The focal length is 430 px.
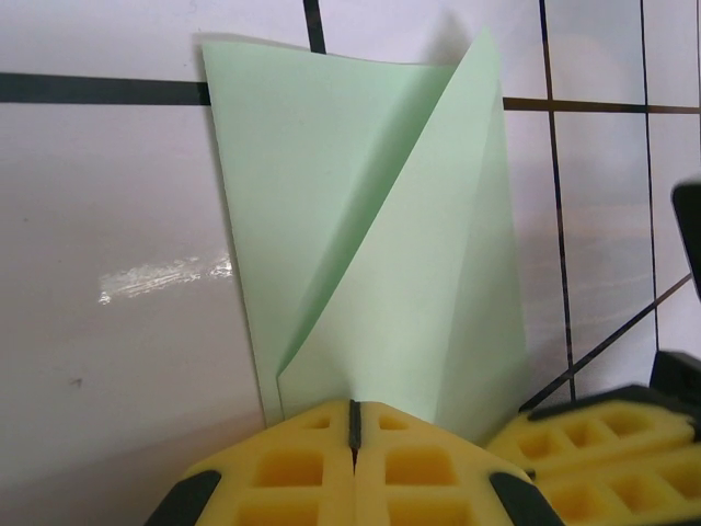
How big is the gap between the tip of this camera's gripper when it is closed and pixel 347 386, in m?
0.008

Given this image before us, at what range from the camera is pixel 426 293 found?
0.113 metres

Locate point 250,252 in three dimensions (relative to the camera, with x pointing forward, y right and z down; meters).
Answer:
(0.082, -0.018, -0.002)

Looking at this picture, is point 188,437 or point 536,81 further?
point 536,81

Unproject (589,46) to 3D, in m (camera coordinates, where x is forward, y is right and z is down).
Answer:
(0.171, 0.096, -0.087)

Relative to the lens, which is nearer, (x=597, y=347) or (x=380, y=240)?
(x=380, y=240)

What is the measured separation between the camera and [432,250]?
0.114 metres

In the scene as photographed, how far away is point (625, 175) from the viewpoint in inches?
7.81

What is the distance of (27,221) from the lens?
2.37 inches

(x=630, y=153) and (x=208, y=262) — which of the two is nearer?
(x=208, y=262)

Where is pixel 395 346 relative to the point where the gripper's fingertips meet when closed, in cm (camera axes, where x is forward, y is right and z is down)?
(1.3, 1.0, -1.4)

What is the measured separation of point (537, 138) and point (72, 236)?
0.140m

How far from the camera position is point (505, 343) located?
137 millimetres

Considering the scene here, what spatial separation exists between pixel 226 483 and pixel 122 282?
0.113 ft

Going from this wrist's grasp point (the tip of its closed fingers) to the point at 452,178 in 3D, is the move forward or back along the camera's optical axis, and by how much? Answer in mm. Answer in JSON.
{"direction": "forward", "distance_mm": 25}

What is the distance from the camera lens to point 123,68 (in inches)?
2.65

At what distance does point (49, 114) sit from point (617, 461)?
0.437 feet

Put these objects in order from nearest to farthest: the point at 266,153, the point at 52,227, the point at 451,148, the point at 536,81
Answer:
the point at 52,227 < the point at 266,153 < the point at 451,148 < the point at 536,81

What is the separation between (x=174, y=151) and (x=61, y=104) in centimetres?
1.7

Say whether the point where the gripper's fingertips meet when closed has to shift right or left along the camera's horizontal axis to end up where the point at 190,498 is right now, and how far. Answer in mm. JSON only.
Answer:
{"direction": "left", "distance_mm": 23}

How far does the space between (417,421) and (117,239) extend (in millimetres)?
61

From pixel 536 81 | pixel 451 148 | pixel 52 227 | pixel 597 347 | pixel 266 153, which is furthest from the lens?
pixel 597 347

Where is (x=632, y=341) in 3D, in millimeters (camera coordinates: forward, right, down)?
(208, 138, 37)

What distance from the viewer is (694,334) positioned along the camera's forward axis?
0.912ft

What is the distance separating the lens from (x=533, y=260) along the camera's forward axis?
0.484 feet

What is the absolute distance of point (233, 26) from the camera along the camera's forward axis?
7.8 cm

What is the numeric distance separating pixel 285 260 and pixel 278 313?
0.011m
